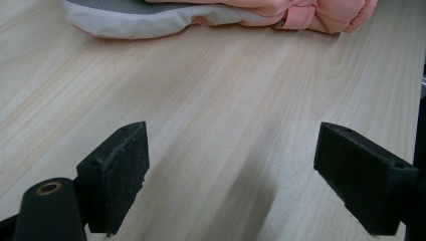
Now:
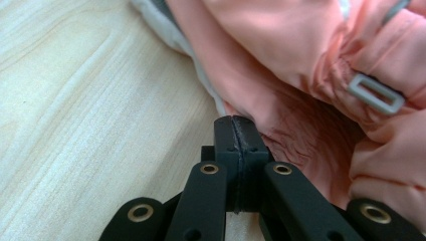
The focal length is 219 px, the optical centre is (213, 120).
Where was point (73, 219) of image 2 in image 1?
[85, 123]
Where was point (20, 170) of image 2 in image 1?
[49, 82]
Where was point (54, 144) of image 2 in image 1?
[78, 67]
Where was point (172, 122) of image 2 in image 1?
[176, 63]
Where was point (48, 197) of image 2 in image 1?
[68, 104]
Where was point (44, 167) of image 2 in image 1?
[68, 82]
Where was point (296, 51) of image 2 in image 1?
out of view
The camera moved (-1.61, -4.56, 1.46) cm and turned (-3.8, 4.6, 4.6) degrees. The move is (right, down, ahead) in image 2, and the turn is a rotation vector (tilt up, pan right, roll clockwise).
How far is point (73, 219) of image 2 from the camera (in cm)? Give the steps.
Match in image 1: (85, 123)
Lens distortion: small
Corrected for the turn = (85, 123) rotated by (3.8, -4.6, -4.6) degrees = (60, 120)
Shift in y = 120 - 219 = -99 px
Pixels from centre = 120 - 120 = 0 px
Depth = (focal length * move down - pixels from centre * move ahead) / shift = (219 * (-4.56) - 0 * 1.46) / (-99) = (-998.64 - 0) / (-99) = -998.64 / (-99) = 10.1 cm
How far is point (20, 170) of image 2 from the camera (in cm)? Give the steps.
Match in image 1: (49, 82)
Lens distortion: small
Corrected for the turn = (49, 82) rotated by (3.8, -4.6, -4.6) degrees = (14, 79)
Shift in y = 79 - 170 = -91 px
Pixels from centre = 79 - 120 = -41 px
Depth = (focal length * move down - pixels from centre * move ahead) / shift = (219 * (-4.56) - (-41) * 1.46) / (-91) = (-998.64 - (-59.86)) / (-91) = -938.78 / (-91) = 10.3 cm
